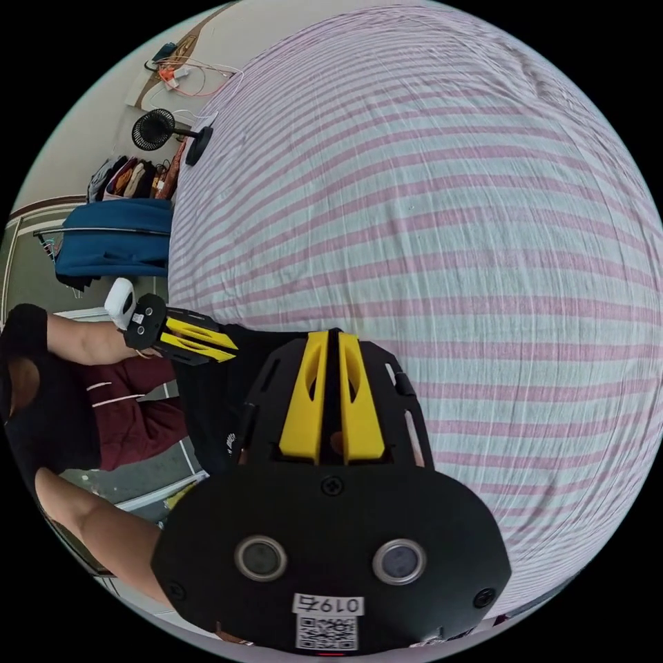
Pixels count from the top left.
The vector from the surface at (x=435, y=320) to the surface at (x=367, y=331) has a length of seventy-five millimetres.
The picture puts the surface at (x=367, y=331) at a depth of two hundred fourteen millimetres.
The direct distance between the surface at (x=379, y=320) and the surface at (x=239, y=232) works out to three hundred twenty-five millimetres.
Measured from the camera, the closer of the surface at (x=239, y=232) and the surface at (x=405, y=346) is the surface at (x=405, y=346).
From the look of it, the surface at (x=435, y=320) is one hundred sixty-nine millimetres from the camera.
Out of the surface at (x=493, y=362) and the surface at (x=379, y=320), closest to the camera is the surface at (x=493, y=362).
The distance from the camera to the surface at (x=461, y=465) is one hundred sixty-four millimetres.
